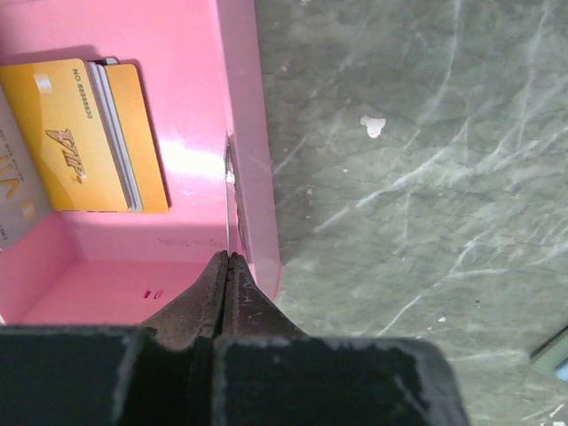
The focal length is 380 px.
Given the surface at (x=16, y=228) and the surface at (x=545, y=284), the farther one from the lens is the surface at (x=545, y=284).
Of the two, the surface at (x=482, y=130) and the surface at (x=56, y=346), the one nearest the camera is the surface at (x=56, y=346).
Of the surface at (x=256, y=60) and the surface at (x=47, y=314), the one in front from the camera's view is the surface at (x=256, y=60).
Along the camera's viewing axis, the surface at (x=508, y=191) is 205 mm out.
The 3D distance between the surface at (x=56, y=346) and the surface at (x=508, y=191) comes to 220 mm.
